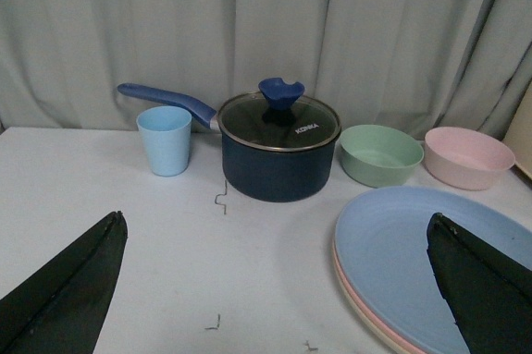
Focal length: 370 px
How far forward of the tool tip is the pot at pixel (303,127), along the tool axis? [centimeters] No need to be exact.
35
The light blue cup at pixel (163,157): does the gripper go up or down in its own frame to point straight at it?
down
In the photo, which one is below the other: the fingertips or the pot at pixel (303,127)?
the fingertips
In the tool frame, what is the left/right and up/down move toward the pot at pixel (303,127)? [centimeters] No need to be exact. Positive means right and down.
[+8, +16]
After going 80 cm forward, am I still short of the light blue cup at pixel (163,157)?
no
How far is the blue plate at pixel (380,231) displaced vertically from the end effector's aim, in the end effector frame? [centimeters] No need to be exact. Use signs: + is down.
+25
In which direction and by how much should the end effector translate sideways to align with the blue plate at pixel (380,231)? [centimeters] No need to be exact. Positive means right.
+17
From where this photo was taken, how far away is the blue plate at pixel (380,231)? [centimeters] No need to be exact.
44
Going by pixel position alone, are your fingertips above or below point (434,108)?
below
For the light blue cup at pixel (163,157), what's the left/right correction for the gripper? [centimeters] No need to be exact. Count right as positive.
-11
